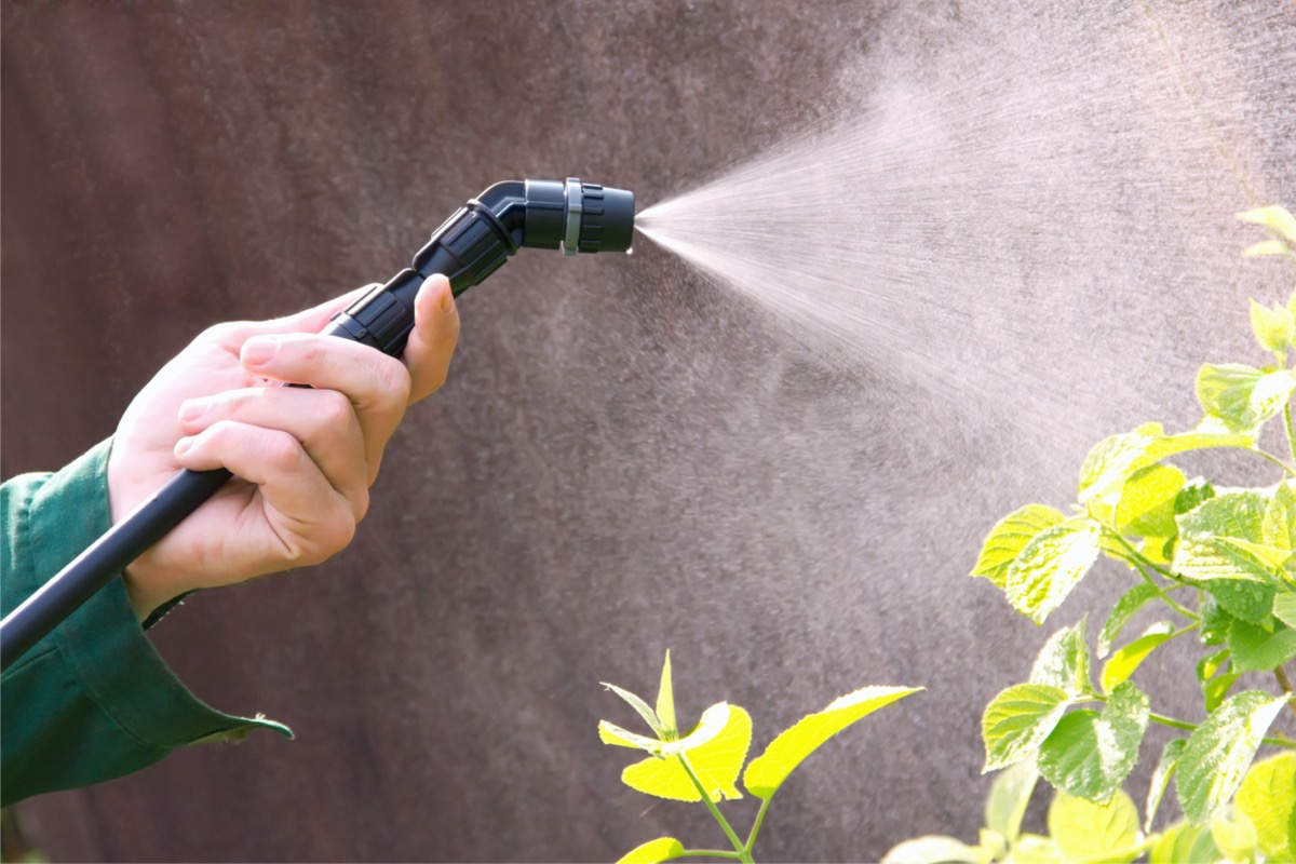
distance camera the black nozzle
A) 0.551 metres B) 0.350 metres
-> A) 0.551 metres
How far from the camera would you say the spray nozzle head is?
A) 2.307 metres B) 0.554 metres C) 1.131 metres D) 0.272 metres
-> B) 0.554 metres
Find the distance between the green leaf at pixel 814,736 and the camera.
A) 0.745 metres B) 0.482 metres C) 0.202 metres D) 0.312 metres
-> B) 0.482 metres
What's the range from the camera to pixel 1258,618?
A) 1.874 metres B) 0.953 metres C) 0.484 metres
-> C) 0.484 metres
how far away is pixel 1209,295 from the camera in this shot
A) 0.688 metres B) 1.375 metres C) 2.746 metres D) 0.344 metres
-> A) 0.688 metres
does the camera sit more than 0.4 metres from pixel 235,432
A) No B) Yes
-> B) Yes
